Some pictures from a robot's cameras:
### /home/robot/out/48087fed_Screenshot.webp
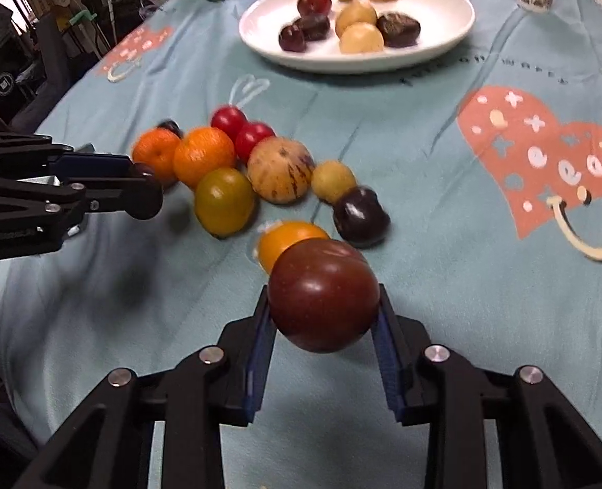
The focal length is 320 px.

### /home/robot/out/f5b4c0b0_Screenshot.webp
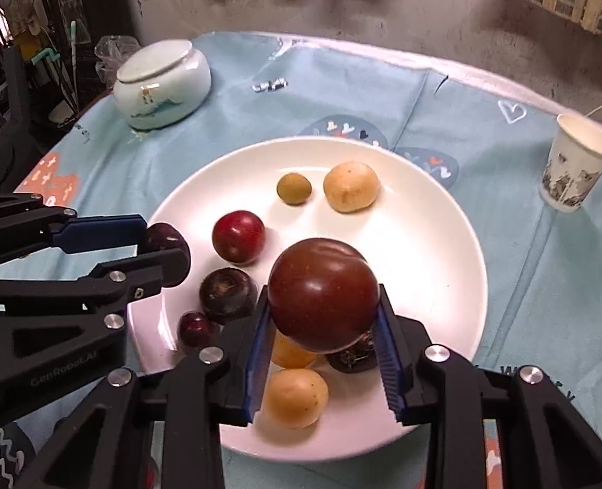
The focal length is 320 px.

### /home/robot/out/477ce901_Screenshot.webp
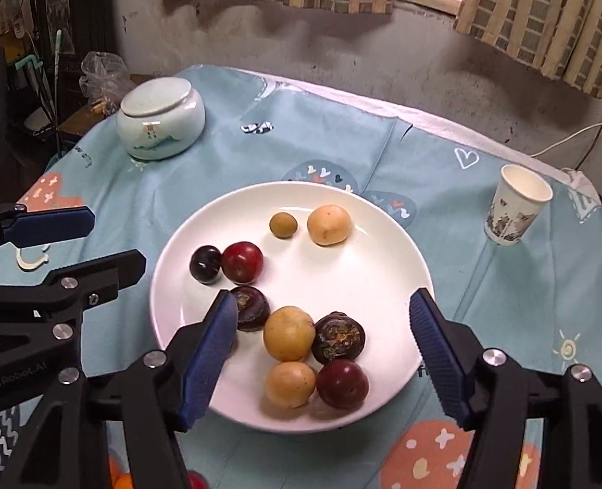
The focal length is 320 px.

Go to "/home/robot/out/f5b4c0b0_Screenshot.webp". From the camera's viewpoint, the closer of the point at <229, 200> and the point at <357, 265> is the point at <357, 265>.
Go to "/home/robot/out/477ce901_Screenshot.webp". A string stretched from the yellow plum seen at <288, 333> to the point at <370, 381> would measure 0.079 meters.
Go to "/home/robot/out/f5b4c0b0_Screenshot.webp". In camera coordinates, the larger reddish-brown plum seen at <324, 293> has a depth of 0.098 meters.
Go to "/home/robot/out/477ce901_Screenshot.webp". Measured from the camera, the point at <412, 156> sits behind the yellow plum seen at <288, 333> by 0.191 meters.
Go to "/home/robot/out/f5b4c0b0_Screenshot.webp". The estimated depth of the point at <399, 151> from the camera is 0.300 meters.
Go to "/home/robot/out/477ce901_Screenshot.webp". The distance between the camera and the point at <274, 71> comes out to 1.028 meters.
